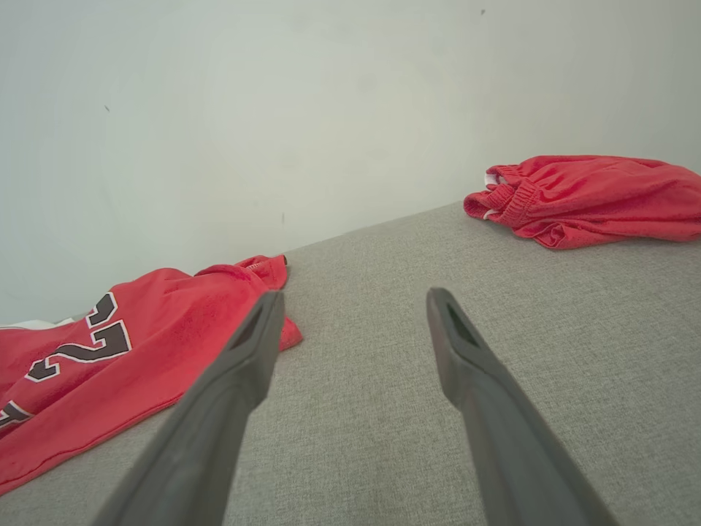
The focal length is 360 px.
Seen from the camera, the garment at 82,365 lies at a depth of 30.7 cm.
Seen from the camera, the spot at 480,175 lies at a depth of 60.0 cm.
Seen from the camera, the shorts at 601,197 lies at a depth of 26.8 cm.
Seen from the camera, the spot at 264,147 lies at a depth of 59.4 cm.
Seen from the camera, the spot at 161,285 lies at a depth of 36.6 cm.
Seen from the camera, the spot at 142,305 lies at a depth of 35.6 cm.
